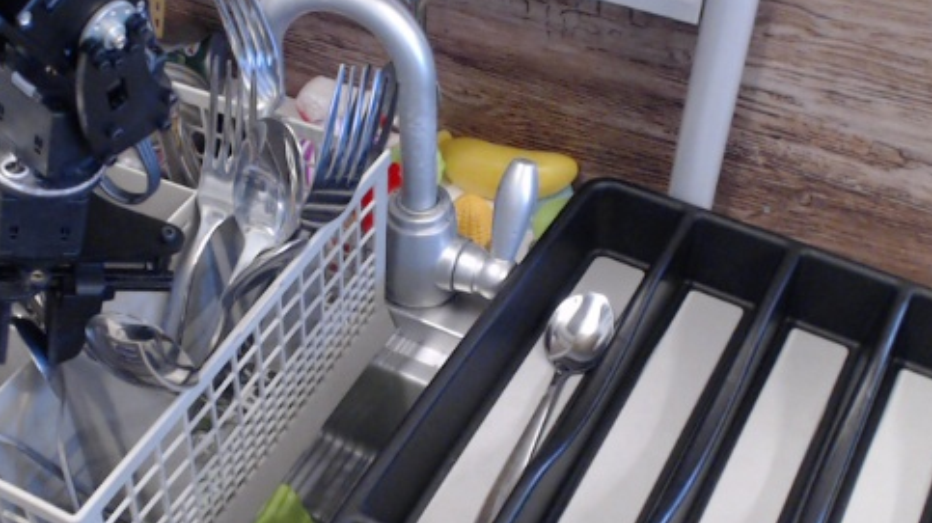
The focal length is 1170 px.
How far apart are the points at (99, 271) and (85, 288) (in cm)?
0.9
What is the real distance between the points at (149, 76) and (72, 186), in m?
0.046
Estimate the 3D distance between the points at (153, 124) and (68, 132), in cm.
3.1
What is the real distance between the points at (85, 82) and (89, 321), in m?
0.133
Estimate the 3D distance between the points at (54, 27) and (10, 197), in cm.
9.0
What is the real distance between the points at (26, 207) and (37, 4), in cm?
10.5
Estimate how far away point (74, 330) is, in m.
0.438
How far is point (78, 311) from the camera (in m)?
0.428
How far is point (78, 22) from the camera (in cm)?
30.5
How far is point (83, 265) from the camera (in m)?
0.420
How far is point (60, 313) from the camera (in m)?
0.444
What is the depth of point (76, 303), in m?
0.423
